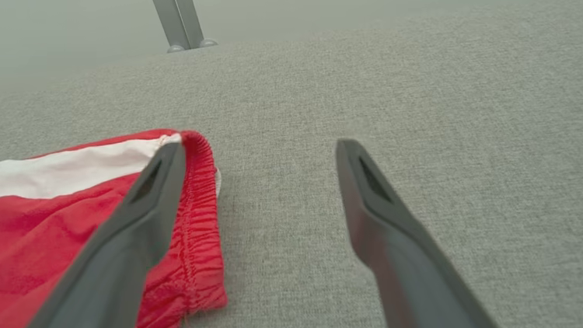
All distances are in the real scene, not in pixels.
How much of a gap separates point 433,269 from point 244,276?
0.443 ft

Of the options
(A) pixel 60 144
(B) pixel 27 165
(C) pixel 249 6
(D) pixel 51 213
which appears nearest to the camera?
(D) pixel 51 213

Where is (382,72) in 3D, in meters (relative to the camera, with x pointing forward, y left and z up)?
(0.307, -0.072, 0.072)

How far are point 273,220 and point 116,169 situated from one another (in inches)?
3.78

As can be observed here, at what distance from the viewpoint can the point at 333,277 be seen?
190 millimetres

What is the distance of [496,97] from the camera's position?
0.269 m

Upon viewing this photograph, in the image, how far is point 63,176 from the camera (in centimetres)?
22.2

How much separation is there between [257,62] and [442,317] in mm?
315

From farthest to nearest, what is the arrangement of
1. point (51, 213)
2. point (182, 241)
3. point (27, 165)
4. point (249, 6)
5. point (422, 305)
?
point (249, 6), point (27, 165), point (51, 213), point (182, 241), point (422, 305)

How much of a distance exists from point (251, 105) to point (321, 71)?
7.0 centimetres

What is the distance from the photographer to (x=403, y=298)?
7.2 centimetres

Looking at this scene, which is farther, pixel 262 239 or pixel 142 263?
pixel 262 239

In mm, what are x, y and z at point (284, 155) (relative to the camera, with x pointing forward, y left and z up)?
(250, 4, 6)

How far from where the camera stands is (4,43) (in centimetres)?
69.6

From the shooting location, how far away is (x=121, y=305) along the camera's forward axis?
0.068m

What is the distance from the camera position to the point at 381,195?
0.313ft

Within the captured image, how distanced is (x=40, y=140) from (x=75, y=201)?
134 millimetres

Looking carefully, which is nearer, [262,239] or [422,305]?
[422,305]

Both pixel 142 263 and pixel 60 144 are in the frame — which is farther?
pixel 60 144

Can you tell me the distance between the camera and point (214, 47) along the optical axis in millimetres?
403

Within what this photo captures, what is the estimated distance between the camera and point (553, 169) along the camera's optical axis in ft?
0.728

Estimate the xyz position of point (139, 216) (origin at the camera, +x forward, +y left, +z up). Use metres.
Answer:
(0.079, 0.032, -0.011)

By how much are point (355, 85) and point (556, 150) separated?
130mm
